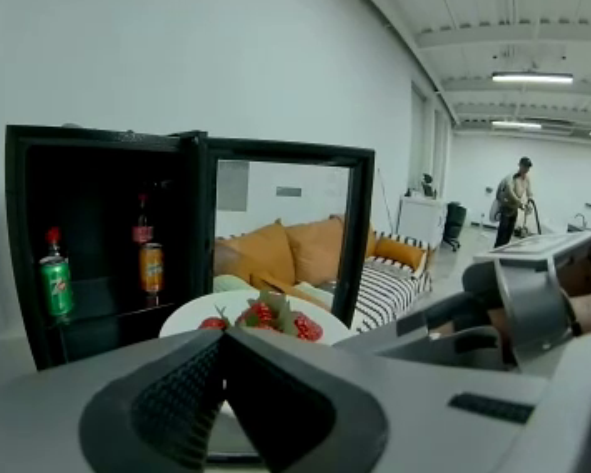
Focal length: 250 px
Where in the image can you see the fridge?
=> column 102, row 255
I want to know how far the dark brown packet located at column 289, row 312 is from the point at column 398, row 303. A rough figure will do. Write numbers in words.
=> no dark brown packet in view
